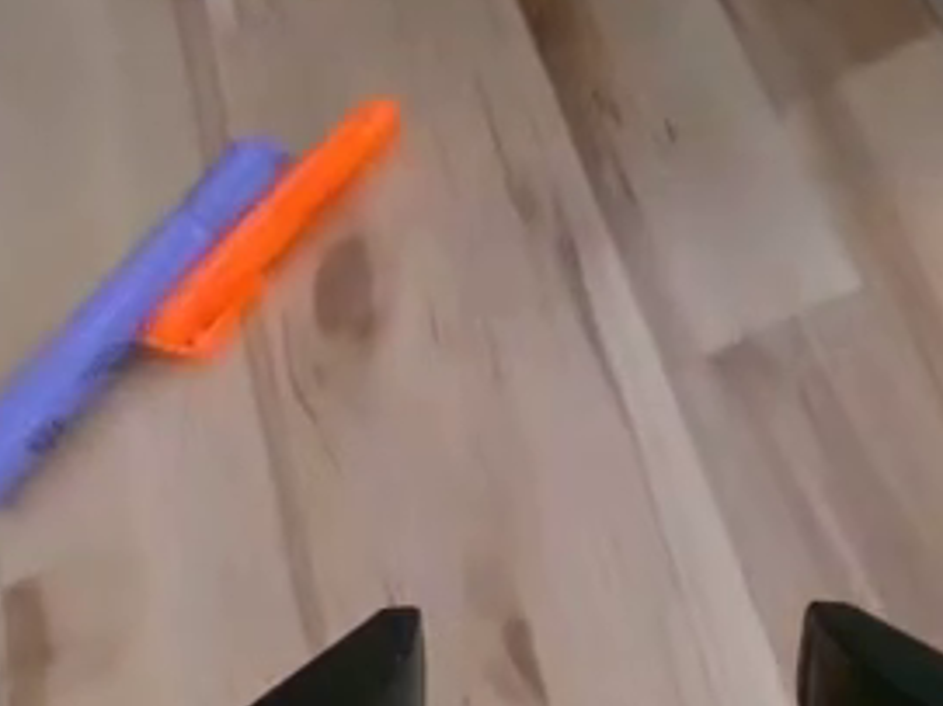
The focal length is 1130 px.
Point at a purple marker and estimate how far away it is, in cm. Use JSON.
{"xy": [99, 335], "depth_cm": 28.6}
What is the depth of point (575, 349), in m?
0.249
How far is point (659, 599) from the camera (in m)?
0.221
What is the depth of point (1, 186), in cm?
34.8
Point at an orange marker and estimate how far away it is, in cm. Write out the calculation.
Pixel: (269, 224)
Edge pixels: (167, 355), (389, 102)
Apparent size = sqrt((389 - 167)**2 + (355 - 102)**2) = 337 px
Physical size ~ 8.6 cm
Distance from the camera = focal length * physical size / apparent size = 1130 * 8.6 / 337 = 28.8 cm
